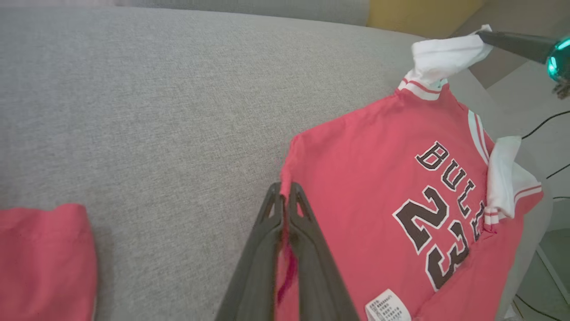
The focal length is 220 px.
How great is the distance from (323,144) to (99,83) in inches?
7.29

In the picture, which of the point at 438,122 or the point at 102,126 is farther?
the point at 438,122

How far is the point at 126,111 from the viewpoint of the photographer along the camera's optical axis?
6.13 inches

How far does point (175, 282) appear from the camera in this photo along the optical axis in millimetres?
124

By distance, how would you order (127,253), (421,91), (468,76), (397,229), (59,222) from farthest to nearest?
(468,76), (421,91), (397,229), (127,253), (59,222)

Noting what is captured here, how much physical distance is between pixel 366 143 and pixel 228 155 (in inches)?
5.48

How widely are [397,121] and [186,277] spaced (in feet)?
0.87

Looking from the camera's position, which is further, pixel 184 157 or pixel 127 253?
pixel 184 157

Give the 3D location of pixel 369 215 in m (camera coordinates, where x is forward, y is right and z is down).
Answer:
(0.190, 0.074, 0.040)

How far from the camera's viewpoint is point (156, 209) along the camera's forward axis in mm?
136

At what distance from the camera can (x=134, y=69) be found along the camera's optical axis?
174mm

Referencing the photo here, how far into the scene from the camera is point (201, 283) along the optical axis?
129mm

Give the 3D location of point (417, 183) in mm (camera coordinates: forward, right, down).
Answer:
(229, 141, 14)

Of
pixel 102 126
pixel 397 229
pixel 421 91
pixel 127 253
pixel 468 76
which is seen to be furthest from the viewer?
pixel 468 76

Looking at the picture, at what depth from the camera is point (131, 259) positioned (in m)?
0.12

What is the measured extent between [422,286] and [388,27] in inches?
27.14

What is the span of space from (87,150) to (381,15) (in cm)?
75.8

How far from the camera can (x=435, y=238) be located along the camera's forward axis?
20.9cm

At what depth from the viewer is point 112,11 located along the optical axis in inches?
7.90

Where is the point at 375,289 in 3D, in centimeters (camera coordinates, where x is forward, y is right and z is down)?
(16.4, 6.9, 9.1)

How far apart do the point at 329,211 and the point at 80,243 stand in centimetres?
15.5

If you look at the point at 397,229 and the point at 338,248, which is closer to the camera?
the point at 338,248

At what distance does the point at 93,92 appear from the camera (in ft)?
0.50
